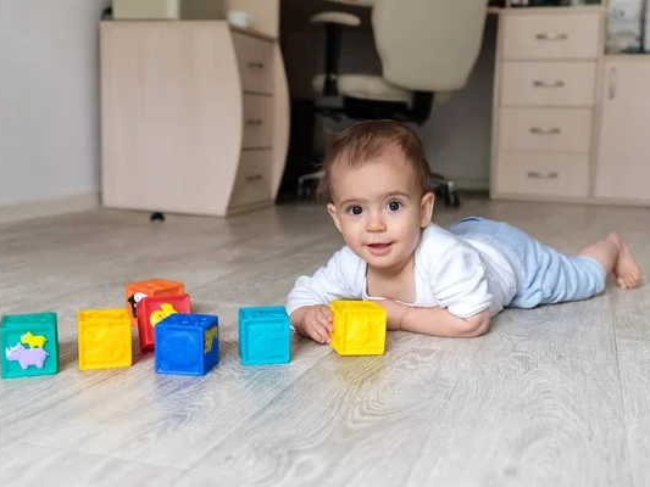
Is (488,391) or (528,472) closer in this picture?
(528,472)

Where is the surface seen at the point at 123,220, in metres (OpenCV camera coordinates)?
(-0.61, -0.07, 2.29)

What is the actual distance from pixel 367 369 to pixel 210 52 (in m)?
1.70

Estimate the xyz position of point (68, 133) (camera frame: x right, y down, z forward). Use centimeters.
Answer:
(-82, -35, 242)

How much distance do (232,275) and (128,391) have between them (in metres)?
0.67

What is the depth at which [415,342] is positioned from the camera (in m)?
1.02

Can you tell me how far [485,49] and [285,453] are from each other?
10.8 ft

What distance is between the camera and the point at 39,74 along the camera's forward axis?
7.41ft

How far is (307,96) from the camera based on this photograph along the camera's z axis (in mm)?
3570

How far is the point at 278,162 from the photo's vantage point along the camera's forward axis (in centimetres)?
279

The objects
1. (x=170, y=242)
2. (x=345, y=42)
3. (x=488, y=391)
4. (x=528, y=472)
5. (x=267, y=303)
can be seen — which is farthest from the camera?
(x=345, y=42)

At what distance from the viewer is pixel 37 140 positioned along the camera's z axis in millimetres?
2277

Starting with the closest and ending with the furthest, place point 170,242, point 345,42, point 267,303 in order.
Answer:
point 267,303 → point 170,242 → point 345,42

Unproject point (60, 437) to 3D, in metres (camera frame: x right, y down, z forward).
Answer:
(-0.24, 0.18, 0.70)

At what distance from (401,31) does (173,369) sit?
76.3 inches

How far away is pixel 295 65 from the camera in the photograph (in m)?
3.61

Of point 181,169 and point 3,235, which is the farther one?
point 181,169

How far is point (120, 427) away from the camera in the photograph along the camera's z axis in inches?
28.3

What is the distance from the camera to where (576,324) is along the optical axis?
3.76 feet

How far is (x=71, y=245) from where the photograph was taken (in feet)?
5.93

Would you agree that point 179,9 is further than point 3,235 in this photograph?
Yes

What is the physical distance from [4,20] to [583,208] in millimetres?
2193

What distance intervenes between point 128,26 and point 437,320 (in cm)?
180
